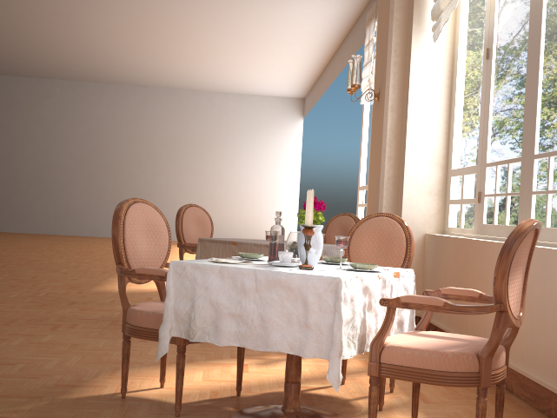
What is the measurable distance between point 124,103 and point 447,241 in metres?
16.1

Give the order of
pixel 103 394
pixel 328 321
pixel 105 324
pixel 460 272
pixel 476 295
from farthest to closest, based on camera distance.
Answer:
pixel 105 324 → pixel 460 272 → pixel 103 394 → pixel 476 295 → pixel 328 321

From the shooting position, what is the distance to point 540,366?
12.2ft

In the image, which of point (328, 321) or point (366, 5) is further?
point (366, 5)

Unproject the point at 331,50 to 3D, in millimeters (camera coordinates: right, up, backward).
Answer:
(1002, 2978, -14491)

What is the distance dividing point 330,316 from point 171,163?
709 inches

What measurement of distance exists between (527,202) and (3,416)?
2.95 metres

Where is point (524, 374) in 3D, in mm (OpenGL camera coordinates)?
(1254, -843, -3856)

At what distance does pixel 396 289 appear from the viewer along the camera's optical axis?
3.27 metres

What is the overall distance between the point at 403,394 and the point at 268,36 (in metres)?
10.6

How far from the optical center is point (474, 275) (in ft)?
15.8

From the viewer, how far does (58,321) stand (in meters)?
5.85

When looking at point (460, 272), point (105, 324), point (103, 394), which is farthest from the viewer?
point (105, 324)

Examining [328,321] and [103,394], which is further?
[103,394]

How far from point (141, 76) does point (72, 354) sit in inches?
589

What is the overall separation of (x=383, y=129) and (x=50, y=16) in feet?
29.3

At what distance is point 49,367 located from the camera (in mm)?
4222

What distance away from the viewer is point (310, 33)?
13220 mm

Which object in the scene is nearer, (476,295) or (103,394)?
(476,295)

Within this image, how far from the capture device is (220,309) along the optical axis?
9.92ft

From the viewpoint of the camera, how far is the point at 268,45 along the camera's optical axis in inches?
568

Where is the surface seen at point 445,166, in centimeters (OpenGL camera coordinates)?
(134, 34, -611)

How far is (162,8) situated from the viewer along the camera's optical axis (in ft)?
40.2
